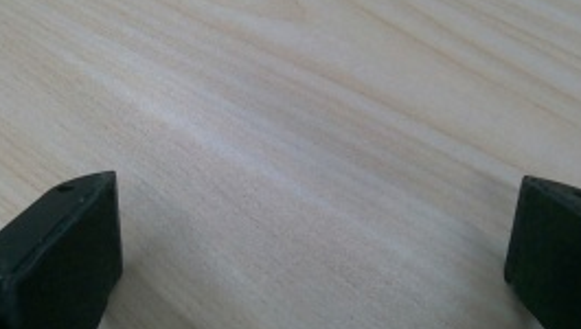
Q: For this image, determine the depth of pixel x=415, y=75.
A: The depth is 130 mm.
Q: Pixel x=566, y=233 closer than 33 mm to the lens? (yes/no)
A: No.
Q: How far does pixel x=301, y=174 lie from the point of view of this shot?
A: Roughly 114 mm from the viewpoint.
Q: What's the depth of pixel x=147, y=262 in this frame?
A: It's 102 mm away.
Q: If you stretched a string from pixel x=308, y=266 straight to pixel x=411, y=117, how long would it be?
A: Close to 48 mm.
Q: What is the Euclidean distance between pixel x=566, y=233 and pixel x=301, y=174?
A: Approximately 57 mm.
